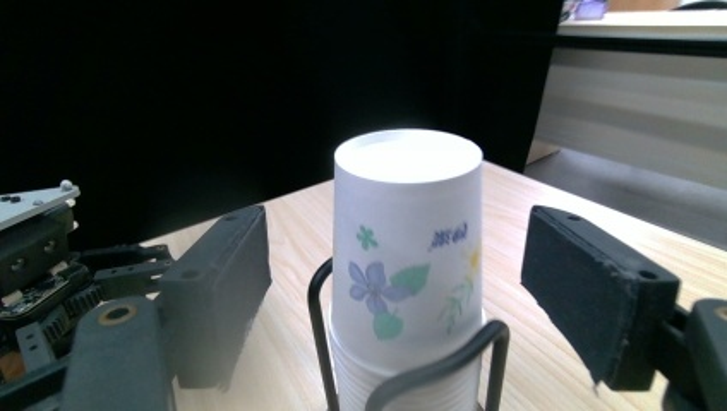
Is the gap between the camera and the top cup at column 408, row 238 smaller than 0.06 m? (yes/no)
No
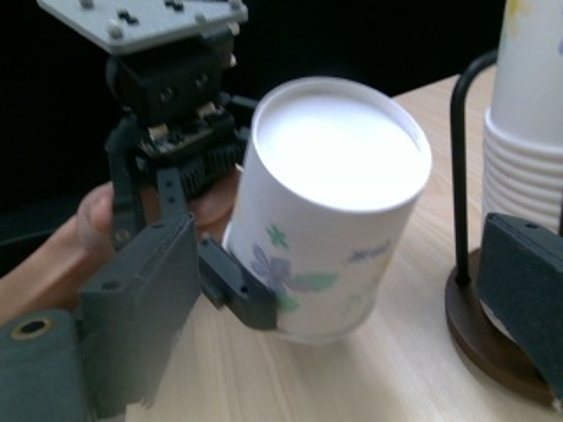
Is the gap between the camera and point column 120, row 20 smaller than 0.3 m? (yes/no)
Yes
